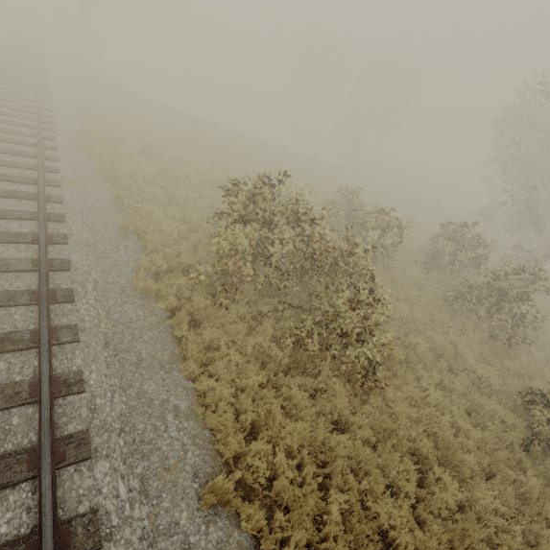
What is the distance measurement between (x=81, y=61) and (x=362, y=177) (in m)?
26.7

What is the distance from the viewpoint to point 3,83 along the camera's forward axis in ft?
49.6

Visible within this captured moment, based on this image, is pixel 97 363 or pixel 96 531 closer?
pixel 96 531

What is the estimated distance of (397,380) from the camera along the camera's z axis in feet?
25.6

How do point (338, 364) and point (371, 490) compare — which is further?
point (338, 364)

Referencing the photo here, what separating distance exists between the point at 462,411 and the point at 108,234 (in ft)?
34.4

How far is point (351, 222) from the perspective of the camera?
46.1 ft

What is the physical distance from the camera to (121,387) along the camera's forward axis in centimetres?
507

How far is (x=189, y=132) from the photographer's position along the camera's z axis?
846 inches

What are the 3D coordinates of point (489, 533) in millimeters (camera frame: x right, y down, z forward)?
(3982, 4806, 5572)

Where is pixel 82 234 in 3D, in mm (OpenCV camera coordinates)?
(-4916, -1018, 7873)

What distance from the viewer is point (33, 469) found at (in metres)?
3.68

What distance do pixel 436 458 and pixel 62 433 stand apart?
6.73 meters

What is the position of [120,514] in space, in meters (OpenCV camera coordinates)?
(-1.89, 2.92, 3.68)

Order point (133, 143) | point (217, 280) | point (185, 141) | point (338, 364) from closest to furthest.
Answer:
1. point (338, 364)
2. point (217, 280)
3. point (133, 143)
4. point (185, 141)

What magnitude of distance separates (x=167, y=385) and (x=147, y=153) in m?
12.7

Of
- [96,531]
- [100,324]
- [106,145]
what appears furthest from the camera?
[106,145]

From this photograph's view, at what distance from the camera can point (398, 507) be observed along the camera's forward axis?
542 cm

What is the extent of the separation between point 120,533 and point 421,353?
336 inches

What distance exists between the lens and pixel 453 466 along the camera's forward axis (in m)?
6.21

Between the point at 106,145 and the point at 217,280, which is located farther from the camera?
the point at 106,145
